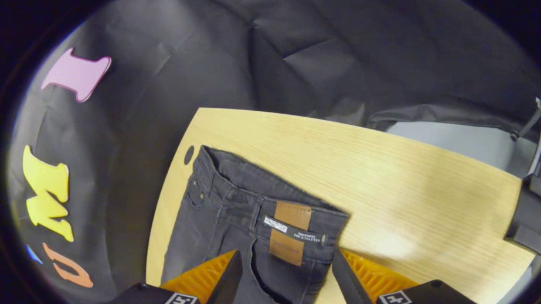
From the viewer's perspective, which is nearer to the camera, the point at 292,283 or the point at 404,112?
the point at 292,283

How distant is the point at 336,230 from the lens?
0.14 m

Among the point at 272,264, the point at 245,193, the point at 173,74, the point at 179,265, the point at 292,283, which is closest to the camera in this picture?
the point at 292,283

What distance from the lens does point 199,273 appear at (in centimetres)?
9.1

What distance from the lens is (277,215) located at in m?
0.18

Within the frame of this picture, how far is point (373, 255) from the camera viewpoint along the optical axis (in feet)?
0.37

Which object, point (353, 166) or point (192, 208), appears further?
point (192, 208)

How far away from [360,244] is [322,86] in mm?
759

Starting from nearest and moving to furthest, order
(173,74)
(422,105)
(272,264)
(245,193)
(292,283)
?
(292,283) < (272,264) < (245,193) < (173,74) < (422,105)

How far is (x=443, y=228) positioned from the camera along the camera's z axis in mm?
84

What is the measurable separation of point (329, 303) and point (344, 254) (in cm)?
6.8

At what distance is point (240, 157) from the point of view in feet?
0.89

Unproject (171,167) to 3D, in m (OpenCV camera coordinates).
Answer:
(-0.296, 0.041, 0.503)

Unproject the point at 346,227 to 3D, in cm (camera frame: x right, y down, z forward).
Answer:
(6.5, 7.3, 13.9)

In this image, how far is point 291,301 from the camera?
0.429 ft

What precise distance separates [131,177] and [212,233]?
1.228 feet

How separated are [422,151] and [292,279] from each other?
184 mm

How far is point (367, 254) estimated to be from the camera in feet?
0.38

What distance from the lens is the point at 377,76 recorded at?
60.9 cm

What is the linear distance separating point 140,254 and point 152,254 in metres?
0.10

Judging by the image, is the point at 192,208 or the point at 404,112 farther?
the point at 404,112

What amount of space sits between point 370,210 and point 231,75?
564 millimetres

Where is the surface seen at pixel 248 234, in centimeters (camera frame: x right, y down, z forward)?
(-2.8, 11.1, 20.3)
